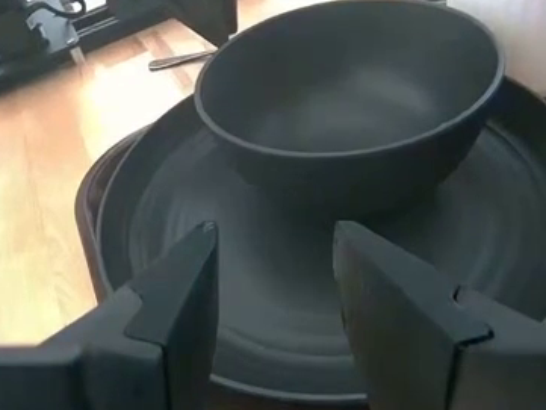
gap fingertips the black bowl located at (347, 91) (cm): 20.7
